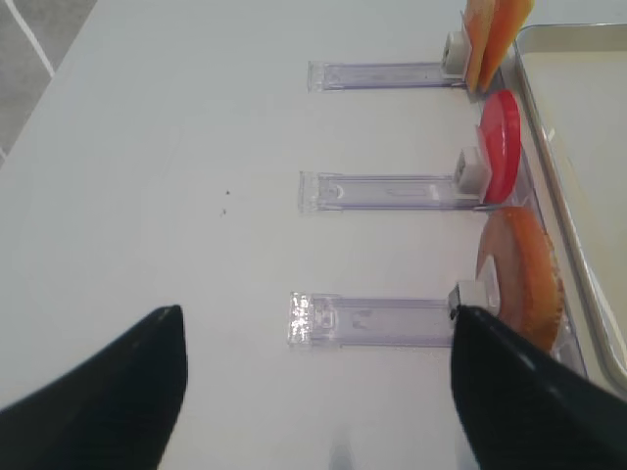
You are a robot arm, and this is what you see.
For the point at 297,406 and the point at 588,232, which is farther from the camera?
The point at 588,232, it's more distant.
the point at 333,73 or the point at 410,226 nearer to camera
That would be the point at 410,226.
So how far away from us is the point at 65,331 in this picture, in millimeters? No need to be exact.
343 mm.
How far does the camera sit from the point at 225,342, in millimeters? No need to be exact.
It's about 330 mm away.
Guess how far the point at 314,198 is from the lens. [millimeters] No need to be exact.
Estimated at 398 mm.
